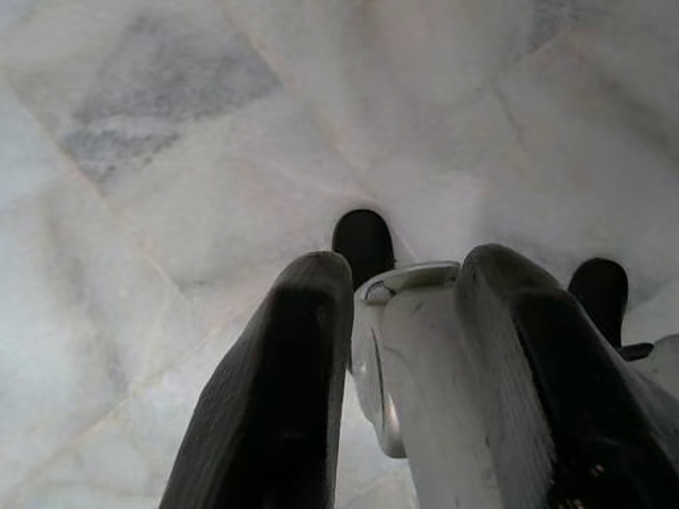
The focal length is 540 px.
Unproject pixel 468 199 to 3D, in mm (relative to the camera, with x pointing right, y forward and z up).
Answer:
(156, 633, 65)

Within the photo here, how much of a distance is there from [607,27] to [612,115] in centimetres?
10.6

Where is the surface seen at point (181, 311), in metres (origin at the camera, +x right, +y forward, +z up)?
(-0.190, 0.654, -0.069)

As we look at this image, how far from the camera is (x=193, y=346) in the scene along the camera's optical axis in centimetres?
65.6

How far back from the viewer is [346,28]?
622mm

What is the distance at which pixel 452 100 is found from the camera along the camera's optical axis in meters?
0.62

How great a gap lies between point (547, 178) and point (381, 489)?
43.0 cm

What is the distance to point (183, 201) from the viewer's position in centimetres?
64.3

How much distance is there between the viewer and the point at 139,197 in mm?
645

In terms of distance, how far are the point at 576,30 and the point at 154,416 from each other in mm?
690

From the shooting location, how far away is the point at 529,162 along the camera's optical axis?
628mm

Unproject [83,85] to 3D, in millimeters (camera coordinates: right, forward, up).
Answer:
(-302, 636, 200)

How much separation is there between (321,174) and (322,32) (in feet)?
0.55

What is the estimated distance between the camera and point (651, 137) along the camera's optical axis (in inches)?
24.49

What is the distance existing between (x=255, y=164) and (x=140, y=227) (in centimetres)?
15.7

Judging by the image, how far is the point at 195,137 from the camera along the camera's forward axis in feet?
2.09

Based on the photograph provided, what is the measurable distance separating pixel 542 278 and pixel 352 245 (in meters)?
0.53

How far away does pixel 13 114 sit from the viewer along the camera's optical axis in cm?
64.1
